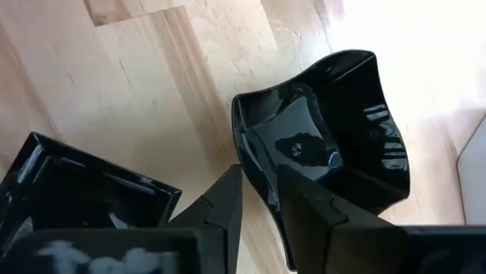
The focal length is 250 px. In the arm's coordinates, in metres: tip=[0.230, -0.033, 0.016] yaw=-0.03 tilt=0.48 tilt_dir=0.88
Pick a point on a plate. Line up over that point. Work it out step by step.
Plate: at (326, 137)
Going straight down, the gripper lands at: (262, 176)
Error right in the picture ≈ 0.043 m
Error up in the picture ≈ 0.018 m
Picture right, in the arm's axes = (cos(yaw), sin(yaw)) = (cos(-0.03), sin(-0.03)) = (1.000, -0.030)
Picture up, in the arm's axes = (-sin(yaw), cos(yaw)) = (0.030, 1.000)
Move = error right * picture right + error up * picture up = 0.043 * (1.000, -0.030) + 0.018 * (0.030, 1.000) = (0.044, 0.017) m
Target = tip + move = (0.230, -0.033) + (0.044, 0.017) = (0.274, -0.016) m
Distance to move = sqrt(0.044^2 + 0.017^2) = 0.047 m
Lined up before moving (within 0.02 m)? 0.047 >= 0.02, so no
